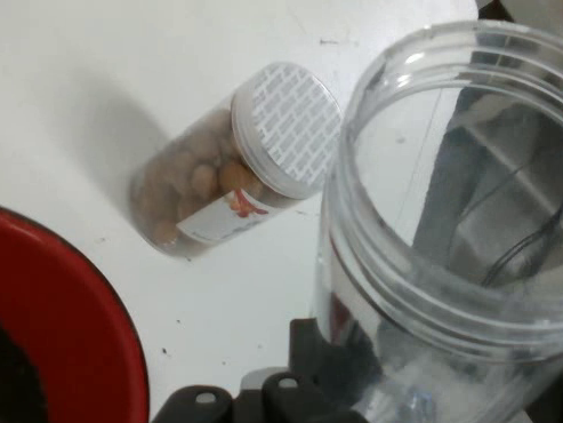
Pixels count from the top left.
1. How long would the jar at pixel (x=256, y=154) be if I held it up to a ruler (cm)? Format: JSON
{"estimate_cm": 13.1}
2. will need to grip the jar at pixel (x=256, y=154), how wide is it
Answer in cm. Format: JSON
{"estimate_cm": 6.0}
